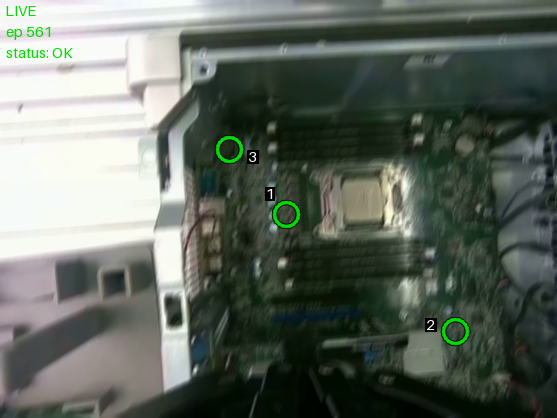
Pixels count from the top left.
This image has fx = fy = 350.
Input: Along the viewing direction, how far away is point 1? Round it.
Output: ~0.36 m
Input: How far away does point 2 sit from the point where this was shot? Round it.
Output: ~0.36 m
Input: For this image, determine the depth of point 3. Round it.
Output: ~0.36 m
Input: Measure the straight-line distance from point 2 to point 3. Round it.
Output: ~0.30 m
